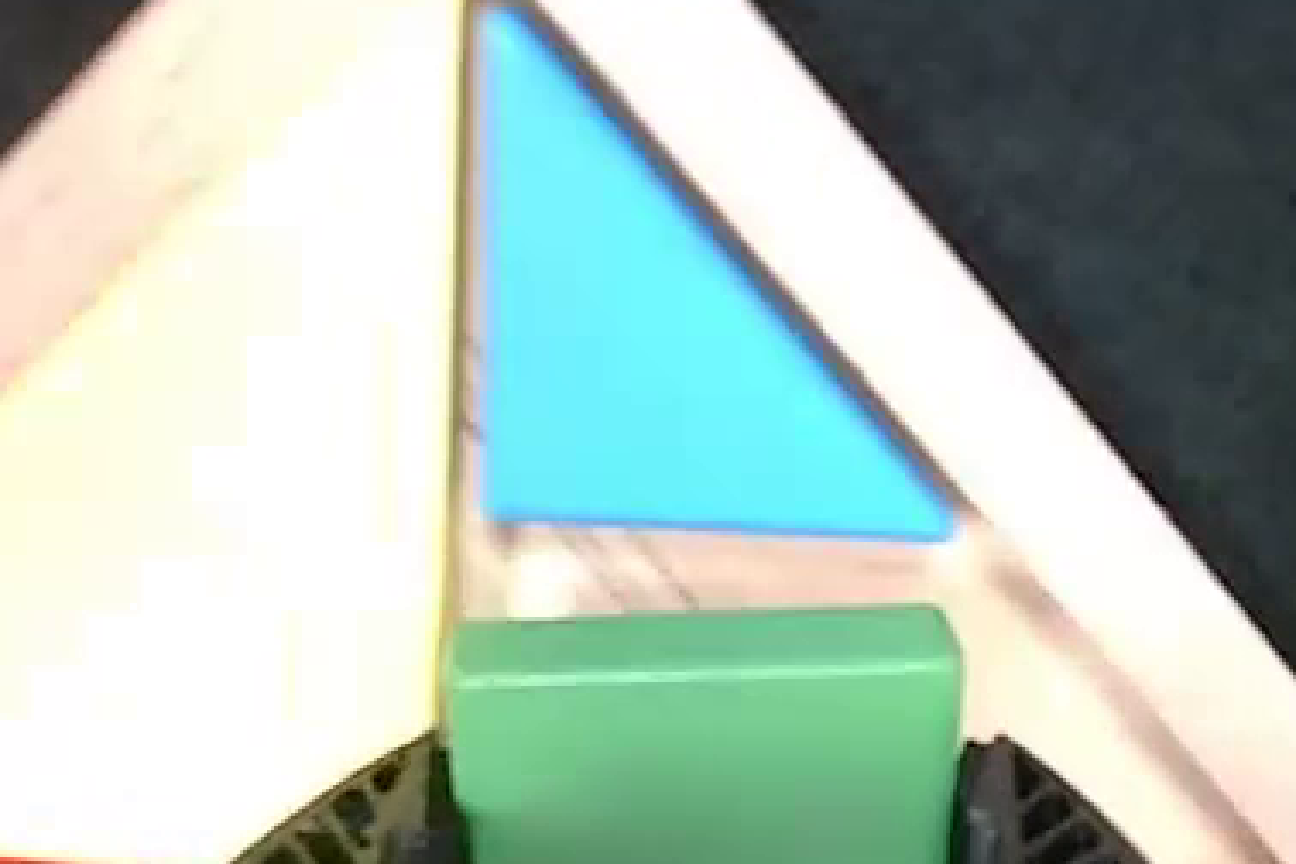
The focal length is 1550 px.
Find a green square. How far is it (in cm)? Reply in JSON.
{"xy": [701, 834], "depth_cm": 11.7}
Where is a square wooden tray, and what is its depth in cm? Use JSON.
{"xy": [1181, 680], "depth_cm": 12.8}
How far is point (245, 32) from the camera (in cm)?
10.4
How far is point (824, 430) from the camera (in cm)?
11.5
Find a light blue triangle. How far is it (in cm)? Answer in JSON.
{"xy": [632, 341], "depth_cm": 11.3}
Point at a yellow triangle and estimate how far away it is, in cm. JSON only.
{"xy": [156, 577], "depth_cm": 11.9}
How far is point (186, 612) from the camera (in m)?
0.12
